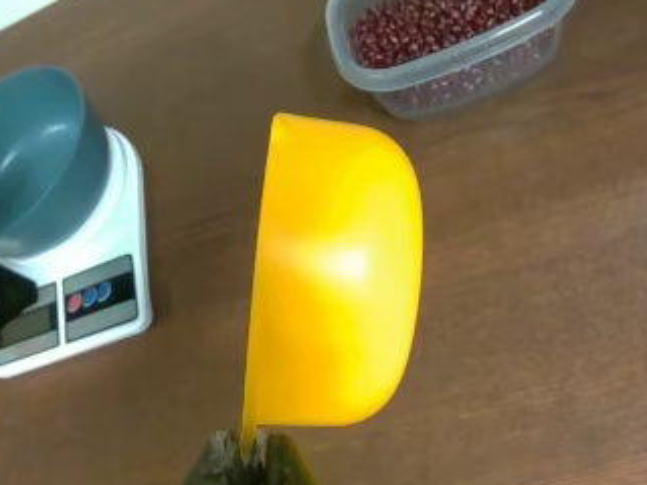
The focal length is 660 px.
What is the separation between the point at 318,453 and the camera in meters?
0.41

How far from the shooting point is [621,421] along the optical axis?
1.195ft

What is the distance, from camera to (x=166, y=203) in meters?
0.55

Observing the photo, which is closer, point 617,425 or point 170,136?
point 617,425

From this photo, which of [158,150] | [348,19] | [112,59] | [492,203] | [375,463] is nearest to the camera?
[375,463]

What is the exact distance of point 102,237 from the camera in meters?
0.52

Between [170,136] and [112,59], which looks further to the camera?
[112,59]

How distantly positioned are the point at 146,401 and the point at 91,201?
161 mm

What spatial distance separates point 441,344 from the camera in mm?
415

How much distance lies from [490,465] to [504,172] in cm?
19.0

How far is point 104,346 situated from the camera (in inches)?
19.79

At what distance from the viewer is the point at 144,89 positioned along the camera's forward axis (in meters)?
0.63

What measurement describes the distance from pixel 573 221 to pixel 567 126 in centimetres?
7.2

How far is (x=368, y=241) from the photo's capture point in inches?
3.87

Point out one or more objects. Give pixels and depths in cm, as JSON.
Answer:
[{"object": "scoop", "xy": [330, 275], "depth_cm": 9.6}]

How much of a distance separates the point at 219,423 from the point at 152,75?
360 mm

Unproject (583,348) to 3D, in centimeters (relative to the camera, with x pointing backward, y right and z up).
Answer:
(-38.7, 14.5, -6.0)

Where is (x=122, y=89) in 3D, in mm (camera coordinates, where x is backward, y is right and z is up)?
(-642, -204, 154)
